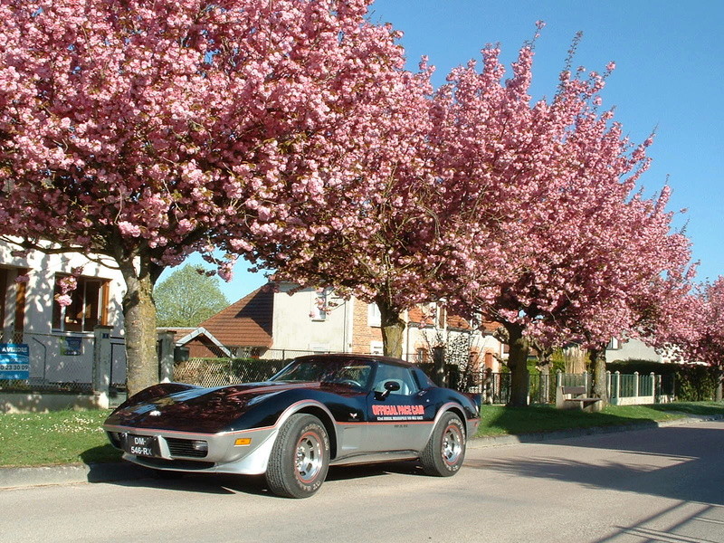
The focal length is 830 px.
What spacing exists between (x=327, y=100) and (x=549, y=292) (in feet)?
36.7

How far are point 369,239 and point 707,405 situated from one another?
27566mm

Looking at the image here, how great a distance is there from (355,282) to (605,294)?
31.1 feet

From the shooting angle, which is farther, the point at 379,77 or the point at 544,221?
the point at 544,221

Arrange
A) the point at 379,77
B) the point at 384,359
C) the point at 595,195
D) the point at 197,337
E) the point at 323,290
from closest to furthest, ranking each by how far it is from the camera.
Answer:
1. the point at 384,359
2. the point at 379,77
3. the point at 323,290
4. the point at 595,195
5. the point at 197,337

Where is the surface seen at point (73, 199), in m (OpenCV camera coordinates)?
(-4.14, -1.03, 11.86)

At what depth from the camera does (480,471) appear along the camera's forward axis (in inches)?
448

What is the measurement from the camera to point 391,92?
42.2ft

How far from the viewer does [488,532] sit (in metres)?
6.92

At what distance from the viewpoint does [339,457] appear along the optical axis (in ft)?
28.5

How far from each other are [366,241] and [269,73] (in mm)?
4705

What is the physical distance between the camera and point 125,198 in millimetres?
11203

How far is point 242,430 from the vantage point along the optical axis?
25.0ft

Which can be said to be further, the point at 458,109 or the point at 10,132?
the point at 458,109

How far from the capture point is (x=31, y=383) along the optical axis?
17.7 m

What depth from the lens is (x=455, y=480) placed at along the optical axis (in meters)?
10.3

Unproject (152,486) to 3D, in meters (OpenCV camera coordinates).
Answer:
(-2.17, 2.22, 8.54)

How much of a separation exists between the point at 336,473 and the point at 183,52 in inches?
230

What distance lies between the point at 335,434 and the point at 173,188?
188 inches

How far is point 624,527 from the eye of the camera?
7426mm

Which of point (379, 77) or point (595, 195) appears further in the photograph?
point (595, 195)

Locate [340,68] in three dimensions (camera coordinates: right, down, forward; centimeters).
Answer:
(-31, -298, 1211)

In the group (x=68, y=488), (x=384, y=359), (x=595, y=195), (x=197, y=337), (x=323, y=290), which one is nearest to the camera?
(x=68, y=488)
